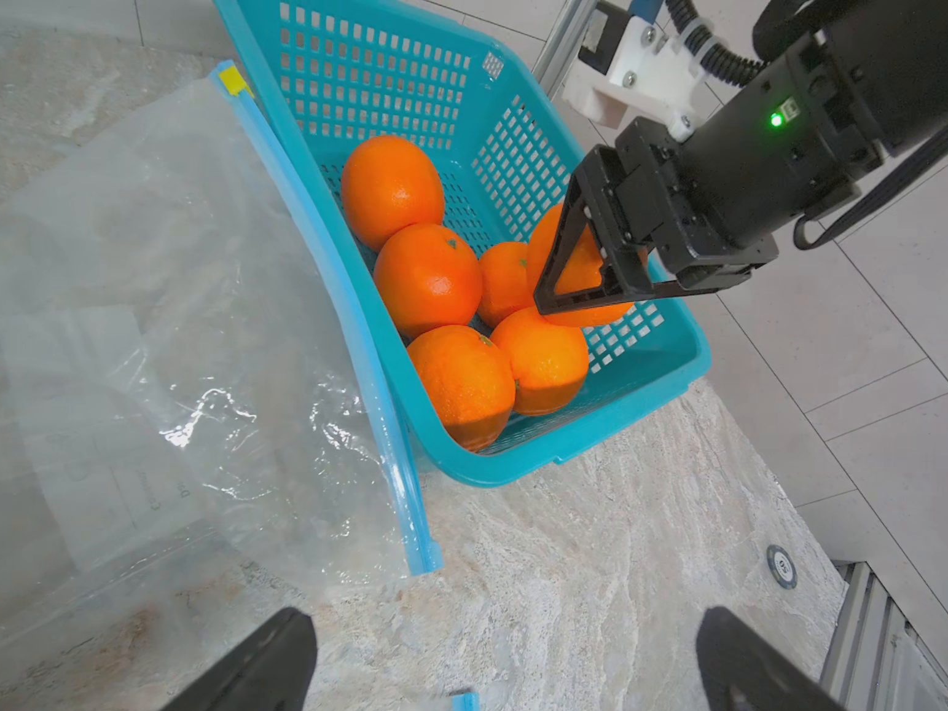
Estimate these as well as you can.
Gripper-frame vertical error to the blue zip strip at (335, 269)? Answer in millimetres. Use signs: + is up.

47

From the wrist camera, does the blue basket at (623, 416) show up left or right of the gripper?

right

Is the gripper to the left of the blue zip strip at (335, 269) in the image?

no

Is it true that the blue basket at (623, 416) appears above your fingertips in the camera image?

yes

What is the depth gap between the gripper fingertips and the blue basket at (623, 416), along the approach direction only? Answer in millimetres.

147

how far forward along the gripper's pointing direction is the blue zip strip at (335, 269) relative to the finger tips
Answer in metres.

0.12

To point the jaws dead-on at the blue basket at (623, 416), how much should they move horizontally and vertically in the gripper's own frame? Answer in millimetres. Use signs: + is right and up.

(66, -42)

